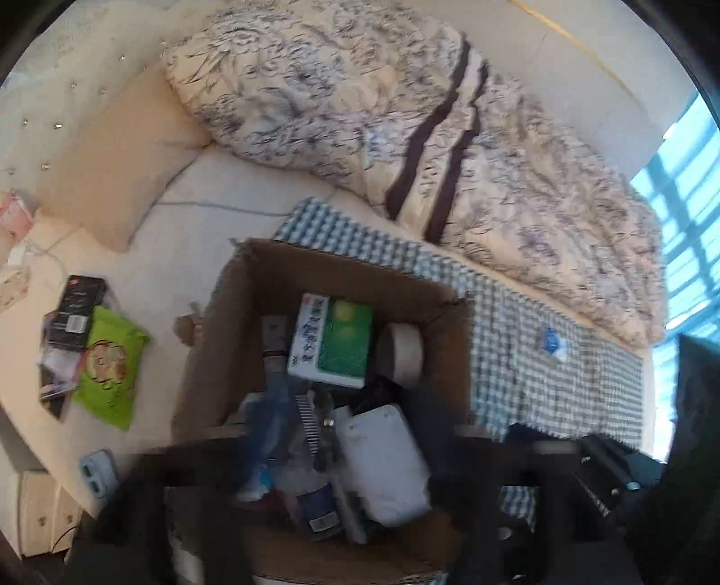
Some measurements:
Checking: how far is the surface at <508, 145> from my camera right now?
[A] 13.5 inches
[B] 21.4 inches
B
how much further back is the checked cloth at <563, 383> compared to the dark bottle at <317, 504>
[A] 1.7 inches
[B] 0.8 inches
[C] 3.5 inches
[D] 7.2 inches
D
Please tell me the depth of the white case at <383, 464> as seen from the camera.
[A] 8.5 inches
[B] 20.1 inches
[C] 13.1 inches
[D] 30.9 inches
A
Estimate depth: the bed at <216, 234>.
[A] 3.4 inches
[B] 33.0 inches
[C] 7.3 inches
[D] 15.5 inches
D
